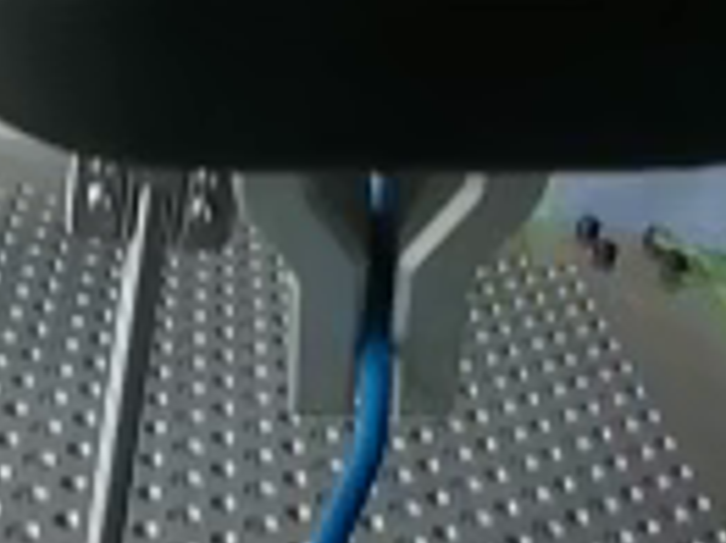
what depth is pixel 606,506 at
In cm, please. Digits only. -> 48.6
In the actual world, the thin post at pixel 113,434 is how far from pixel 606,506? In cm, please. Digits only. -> 20.0
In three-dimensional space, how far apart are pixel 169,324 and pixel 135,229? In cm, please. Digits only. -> 24.1
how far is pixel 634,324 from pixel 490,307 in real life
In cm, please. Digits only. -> 5.5
